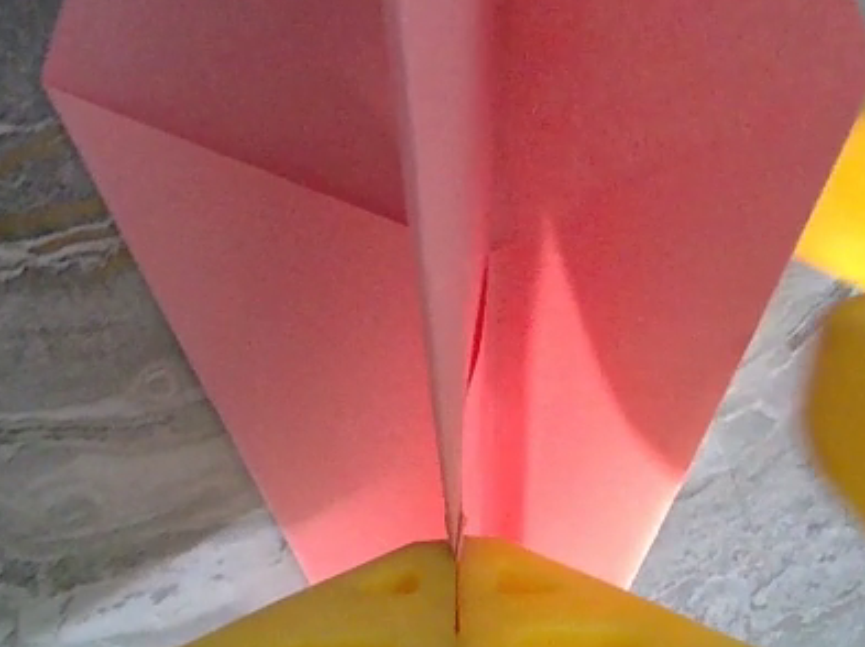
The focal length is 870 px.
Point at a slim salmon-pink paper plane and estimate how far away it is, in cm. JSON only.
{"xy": [590, 113], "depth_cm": 8.9}
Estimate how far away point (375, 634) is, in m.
0.07
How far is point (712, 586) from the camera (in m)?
0.15
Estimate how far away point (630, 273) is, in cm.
9.3
